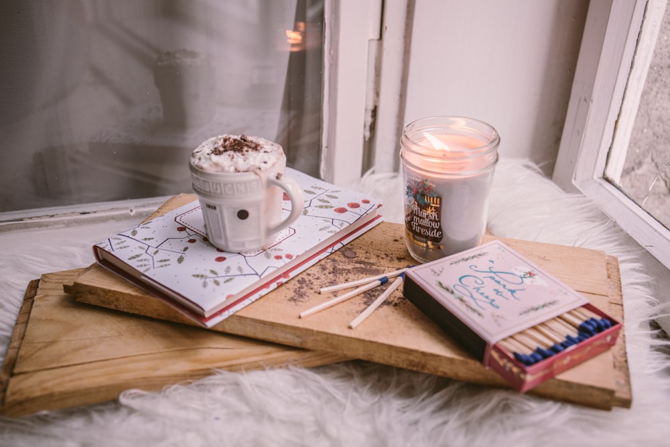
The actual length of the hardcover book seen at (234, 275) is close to 217 millimeters.
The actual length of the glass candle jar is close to 109 millimeters.
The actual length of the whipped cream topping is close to 67 millimeters.
